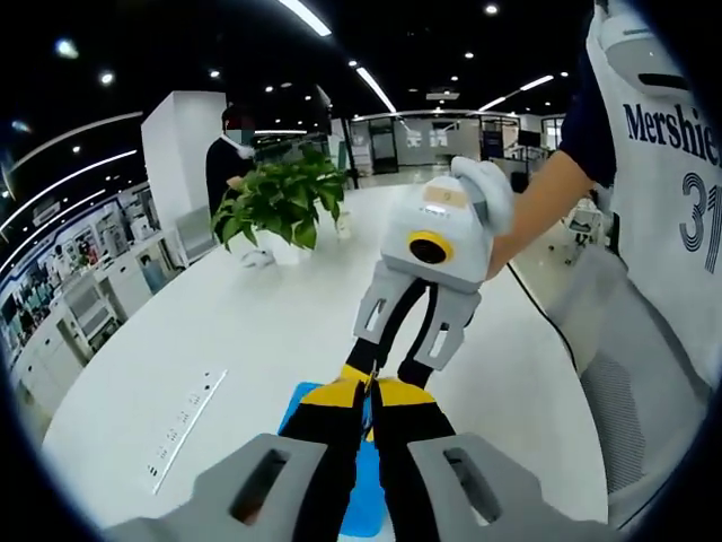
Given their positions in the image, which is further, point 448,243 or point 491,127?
point 491,127

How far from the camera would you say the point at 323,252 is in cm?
74.2

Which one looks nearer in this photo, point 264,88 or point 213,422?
point 213,422

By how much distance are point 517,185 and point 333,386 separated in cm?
569.1

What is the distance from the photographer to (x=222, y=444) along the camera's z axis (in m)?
0.218

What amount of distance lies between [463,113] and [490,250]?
6722 millimetres

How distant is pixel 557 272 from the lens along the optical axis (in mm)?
1680

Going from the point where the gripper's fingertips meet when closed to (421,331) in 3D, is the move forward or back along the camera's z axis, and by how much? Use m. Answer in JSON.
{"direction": "forward", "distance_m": 0.052}

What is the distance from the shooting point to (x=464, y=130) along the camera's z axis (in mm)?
5052

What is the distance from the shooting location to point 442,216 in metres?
0.121

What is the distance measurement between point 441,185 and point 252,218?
1.755ft

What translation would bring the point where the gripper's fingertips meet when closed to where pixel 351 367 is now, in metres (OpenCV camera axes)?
(-0.014, 0.008, 0.044)

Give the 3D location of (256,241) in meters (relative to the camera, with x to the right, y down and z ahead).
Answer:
(-0.332, -0.097, 0.669)

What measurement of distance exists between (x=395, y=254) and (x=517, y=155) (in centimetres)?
588.9

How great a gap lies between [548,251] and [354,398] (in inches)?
111.18

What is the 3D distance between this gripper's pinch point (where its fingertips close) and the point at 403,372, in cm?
4.4

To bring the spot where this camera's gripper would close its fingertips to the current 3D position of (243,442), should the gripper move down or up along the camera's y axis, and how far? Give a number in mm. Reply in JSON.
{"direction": "down", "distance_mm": 166}

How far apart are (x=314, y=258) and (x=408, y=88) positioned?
18.038ft

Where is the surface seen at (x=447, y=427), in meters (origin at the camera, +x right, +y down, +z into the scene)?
(0.027, 0.051, 0.063)

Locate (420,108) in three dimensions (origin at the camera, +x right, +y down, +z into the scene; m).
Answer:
(1.455, -4.396, 5.190)

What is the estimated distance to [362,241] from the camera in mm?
782

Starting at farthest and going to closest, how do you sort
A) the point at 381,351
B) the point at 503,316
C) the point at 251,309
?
the point at 251,309, the point at 503,316, the point at 381,351

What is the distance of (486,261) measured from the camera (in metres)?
0.134

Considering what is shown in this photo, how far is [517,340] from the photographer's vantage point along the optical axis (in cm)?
32.4

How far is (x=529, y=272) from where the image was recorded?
1807 mm

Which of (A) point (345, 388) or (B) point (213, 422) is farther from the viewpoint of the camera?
(B) point (213, 422)

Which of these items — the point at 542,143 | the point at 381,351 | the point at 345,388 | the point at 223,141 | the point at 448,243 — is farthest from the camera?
the point at 542,143
